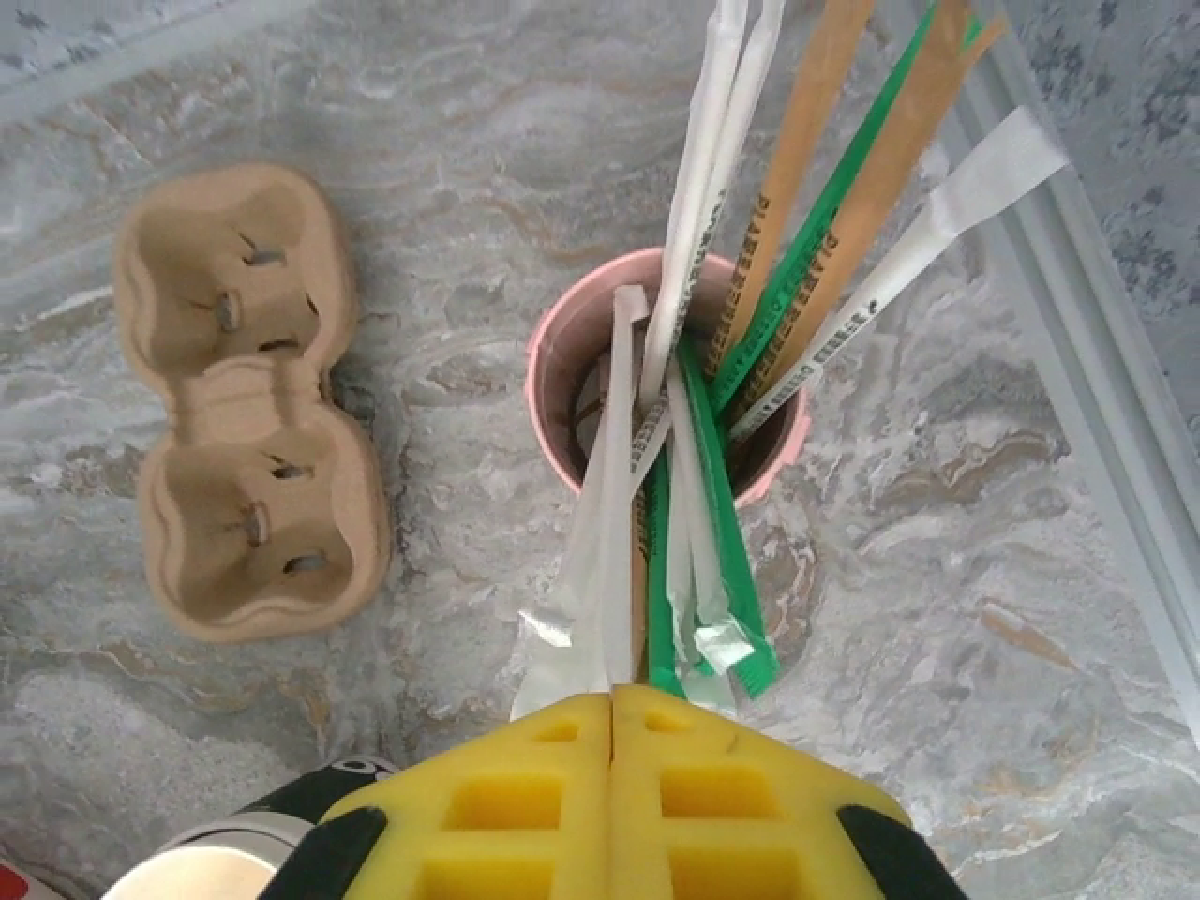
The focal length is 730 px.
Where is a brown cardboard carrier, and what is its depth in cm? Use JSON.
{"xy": [259, 492], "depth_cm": 36.3}
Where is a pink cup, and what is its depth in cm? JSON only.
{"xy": [572, 336], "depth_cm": 27.7}
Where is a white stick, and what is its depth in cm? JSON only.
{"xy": [1019, 154], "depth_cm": 14.5}
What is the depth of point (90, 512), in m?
0.378
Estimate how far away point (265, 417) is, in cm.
32.3
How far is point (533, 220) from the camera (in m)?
0.373
